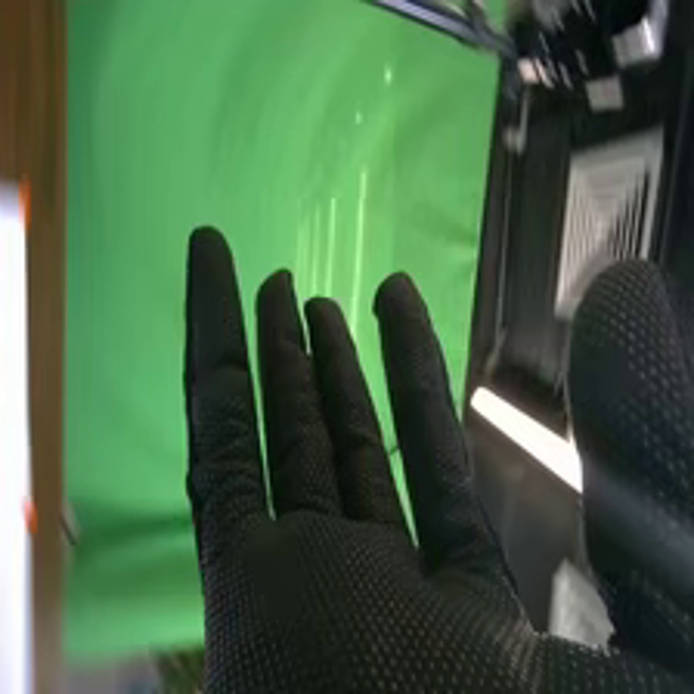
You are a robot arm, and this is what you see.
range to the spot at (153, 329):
113.7 cm
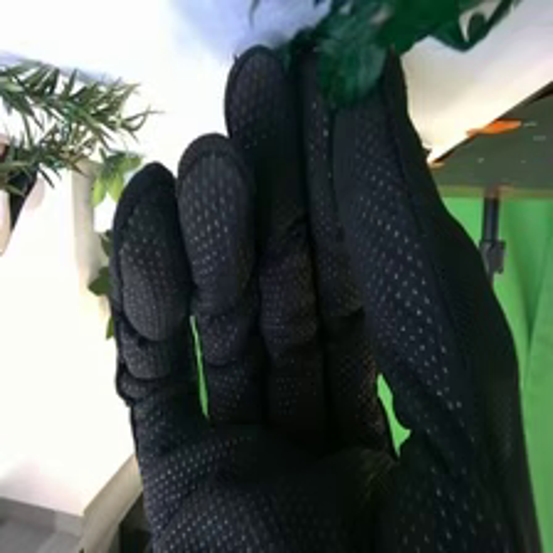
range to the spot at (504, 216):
116.8 cm
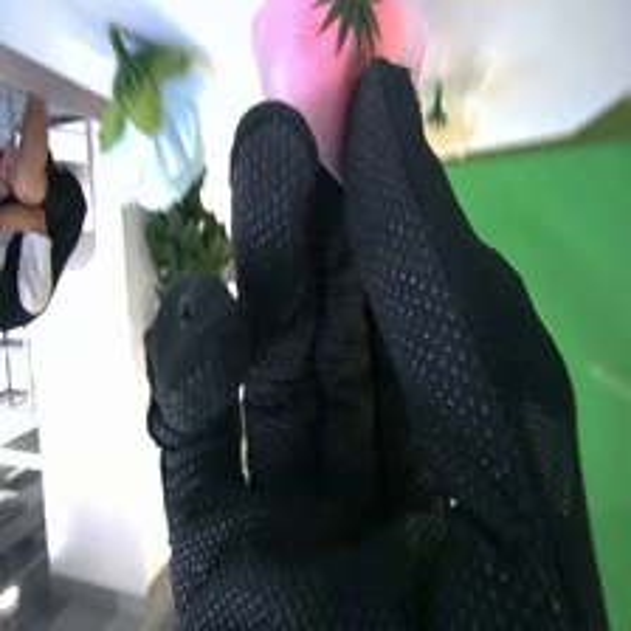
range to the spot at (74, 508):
282.8 cm
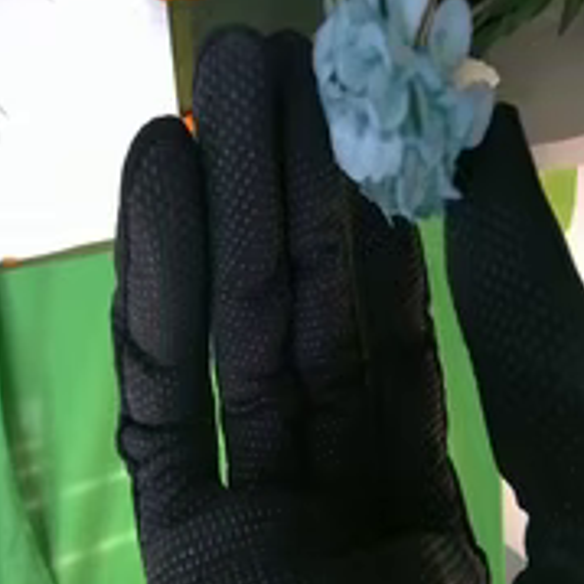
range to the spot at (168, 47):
13.7 cm
